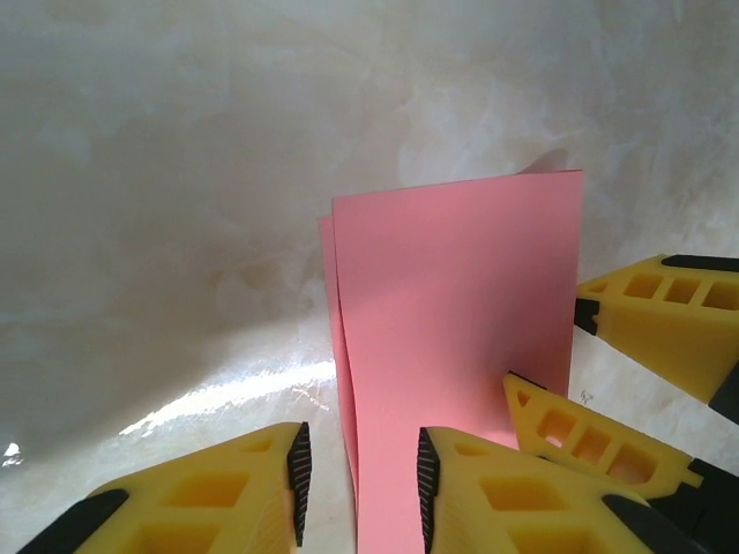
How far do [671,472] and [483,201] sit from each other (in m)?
0.088

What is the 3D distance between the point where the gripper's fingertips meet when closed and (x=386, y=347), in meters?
0.044

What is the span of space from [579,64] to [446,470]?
144 millimetres

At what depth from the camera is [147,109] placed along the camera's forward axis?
0.087 m

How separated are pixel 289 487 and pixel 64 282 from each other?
5.8 cm

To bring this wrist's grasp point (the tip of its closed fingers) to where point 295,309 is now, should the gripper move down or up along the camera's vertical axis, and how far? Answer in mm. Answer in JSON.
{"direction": "up", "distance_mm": 27}

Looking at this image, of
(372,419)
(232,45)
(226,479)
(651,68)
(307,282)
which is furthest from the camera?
(651,68)

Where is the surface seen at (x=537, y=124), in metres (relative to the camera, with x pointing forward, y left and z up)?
(0.148, -0.057, 0.051)

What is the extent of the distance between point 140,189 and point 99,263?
1.7 centimetres

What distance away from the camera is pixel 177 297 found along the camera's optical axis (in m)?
0.099

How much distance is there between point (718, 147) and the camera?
0.732 feet

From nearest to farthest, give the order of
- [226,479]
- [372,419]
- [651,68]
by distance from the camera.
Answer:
[226,479], [372,419], [651,68]

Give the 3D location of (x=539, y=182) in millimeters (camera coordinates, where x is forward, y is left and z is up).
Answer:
(151, -60, 33)

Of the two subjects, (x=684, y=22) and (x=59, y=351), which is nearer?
(x=59, y=351)

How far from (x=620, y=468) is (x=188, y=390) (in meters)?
0.117

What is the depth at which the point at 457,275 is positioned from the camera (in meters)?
0.142

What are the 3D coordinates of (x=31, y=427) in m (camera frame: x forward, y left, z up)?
(0.090, 0.066, -0.029)

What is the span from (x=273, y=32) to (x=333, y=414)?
0.098 metres

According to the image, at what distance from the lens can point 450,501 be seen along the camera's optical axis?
6.9 centimetres

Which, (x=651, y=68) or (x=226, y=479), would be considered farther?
(x=651, y=68)

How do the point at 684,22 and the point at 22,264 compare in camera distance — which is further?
the point at 684,22

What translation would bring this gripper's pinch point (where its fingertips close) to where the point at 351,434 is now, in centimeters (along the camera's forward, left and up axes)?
(4.2, 0.4, -1.2)

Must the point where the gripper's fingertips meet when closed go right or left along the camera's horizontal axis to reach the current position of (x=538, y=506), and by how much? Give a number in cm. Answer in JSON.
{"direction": "right", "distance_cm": 2.7}

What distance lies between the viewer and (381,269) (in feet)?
0.417

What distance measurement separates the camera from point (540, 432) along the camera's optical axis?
0.142 metres

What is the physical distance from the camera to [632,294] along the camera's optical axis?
0.162 metres

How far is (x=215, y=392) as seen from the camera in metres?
0.109
